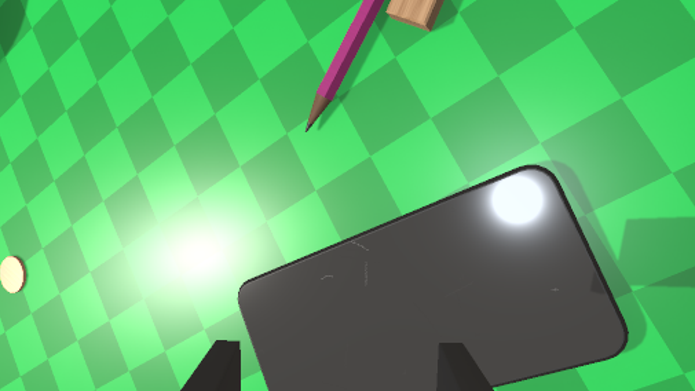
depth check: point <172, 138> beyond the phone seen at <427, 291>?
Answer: yes
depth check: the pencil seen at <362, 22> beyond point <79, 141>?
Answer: no
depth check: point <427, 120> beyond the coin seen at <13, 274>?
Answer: no
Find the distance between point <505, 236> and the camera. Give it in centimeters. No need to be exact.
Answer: approximately 17 centimeters
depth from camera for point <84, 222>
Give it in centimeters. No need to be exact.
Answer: approximately 27 centimeters
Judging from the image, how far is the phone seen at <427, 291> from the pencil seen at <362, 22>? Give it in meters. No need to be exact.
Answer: approximately 0.11 meters
